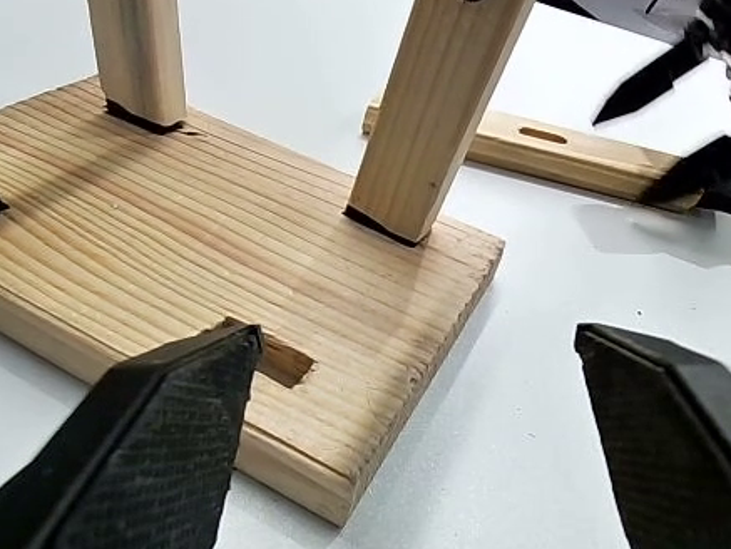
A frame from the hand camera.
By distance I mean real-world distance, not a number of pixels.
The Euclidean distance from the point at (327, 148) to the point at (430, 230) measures 11.7 cm.
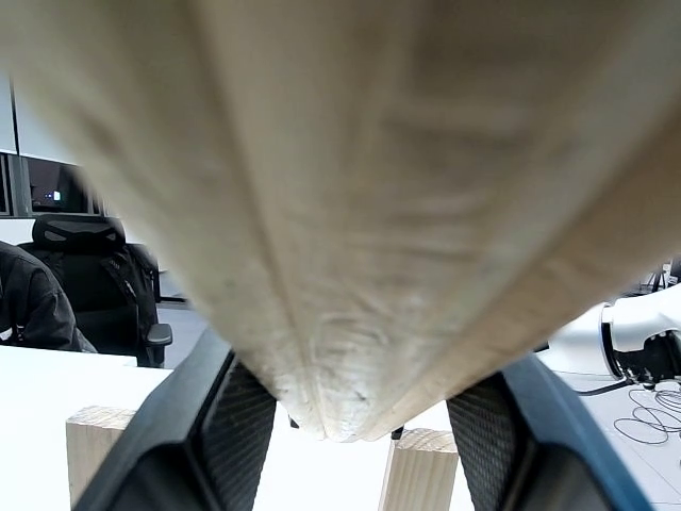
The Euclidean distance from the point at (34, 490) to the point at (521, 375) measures 58.5 cm.
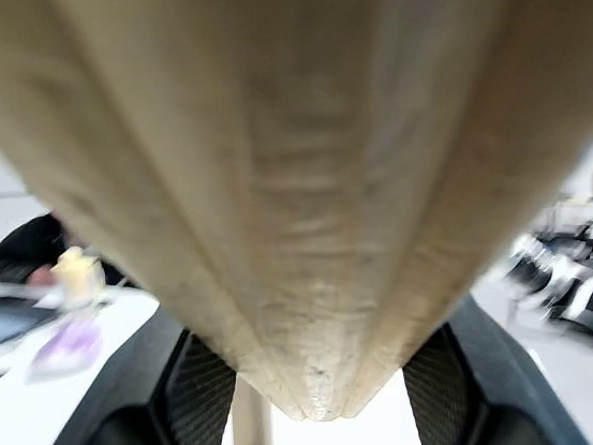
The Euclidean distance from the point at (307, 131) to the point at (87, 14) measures 2.2 cm.
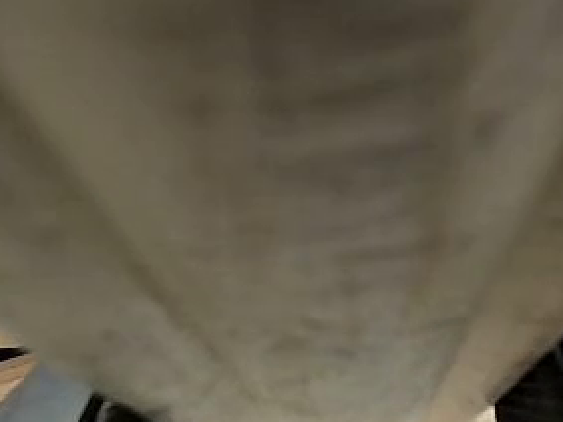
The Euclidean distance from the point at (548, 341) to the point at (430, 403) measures 1.6 cm.
